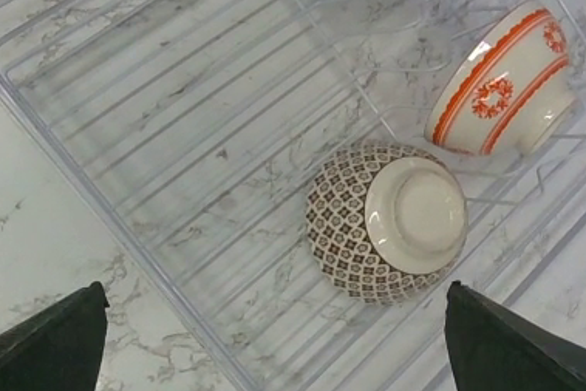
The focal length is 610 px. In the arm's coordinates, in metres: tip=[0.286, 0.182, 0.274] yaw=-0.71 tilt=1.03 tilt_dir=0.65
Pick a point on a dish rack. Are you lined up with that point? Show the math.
Dish rack: pixel (186, 71)
Where the gripper would land if lowered vertically: (142, 302)
Error right in the image ≈ 0.025 m
Error up in the image ≈ 0.157 m
Image right, in the arm's axes = (cos(yaw), sin(yaw)) = (cos(-0.71), sin(-0.71)) = (0.758, -0.652)
Image up, in the arm's axes = (-sin(yaw), cos(yaw)) = (0.652, 0.758)
Move = error right × image right + error up × image up = 0.025 × (0.758, -0.652) + 0.157 × (0.652, 0.758) = (0.121, 0.103) m
Target = tip + move = (0.286, 0.182) + (0.121, 0.103) = (0.407, 0.285) m
Length of the move = √(0.121² + 0.103²) = 0.159 m
Lined up (within 0.02 m)? 0.159 ≥ 0.02, so no
